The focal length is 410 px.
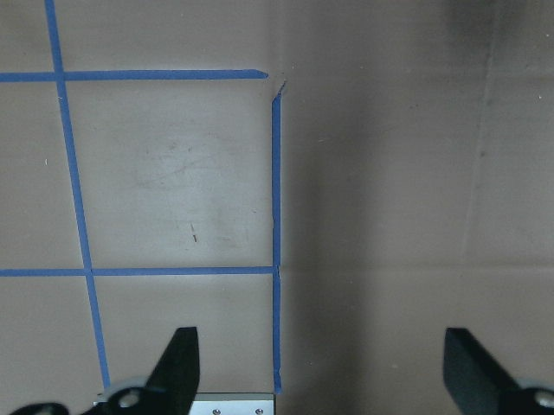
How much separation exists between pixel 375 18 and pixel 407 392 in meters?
0.504

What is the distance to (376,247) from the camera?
517 mm

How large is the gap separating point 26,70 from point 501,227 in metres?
0.590

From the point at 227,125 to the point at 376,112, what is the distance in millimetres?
172

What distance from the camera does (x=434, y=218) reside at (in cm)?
50.6

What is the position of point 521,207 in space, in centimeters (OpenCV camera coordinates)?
(29.6, 0.1, 50.3)

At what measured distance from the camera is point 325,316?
54.7 centimetres

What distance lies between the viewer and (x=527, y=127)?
473 mm

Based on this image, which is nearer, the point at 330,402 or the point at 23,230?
the point at 23,230

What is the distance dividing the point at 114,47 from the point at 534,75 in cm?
46.7

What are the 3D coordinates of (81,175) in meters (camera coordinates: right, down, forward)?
(-0.241, -0.037, 0.481)

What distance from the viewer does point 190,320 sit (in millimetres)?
545

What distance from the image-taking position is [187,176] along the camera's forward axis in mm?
484

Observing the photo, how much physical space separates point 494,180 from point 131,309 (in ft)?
1.617

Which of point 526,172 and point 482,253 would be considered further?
point 482,253

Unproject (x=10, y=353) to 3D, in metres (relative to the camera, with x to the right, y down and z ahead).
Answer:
(-0.379, 0.203, 0.557)

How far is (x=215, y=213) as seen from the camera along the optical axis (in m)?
0.499

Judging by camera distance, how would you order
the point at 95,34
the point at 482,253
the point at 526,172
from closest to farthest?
the point at 95,34, the point at 526,172, the point at 482,253

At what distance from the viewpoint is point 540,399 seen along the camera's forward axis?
94mm

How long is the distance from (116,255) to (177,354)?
0.438 m

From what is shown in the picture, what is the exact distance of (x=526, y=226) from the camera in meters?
0.512

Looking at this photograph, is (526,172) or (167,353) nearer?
(167,353)

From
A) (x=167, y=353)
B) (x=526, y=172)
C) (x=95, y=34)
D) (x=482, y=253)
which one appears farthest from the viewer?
(x=482, y=253)
